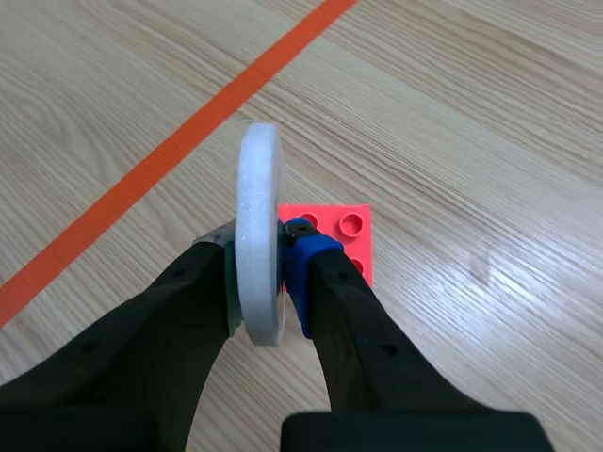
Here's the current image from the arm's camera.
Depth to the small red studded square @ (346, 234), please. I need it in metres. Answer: About 0.143 m.
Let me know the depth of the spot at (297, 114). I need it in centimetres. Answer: About 24.0 cm.
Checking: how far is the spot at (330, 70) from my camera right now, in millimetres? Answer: About 254 mm.
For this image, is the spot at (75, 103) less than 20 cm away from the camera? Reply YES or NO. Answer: NO.
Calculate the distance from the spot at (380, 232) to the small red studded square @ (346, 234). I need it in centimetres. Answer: About 6.6 cm.
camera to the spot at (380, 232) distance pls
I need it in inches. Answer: About 8.0 in.
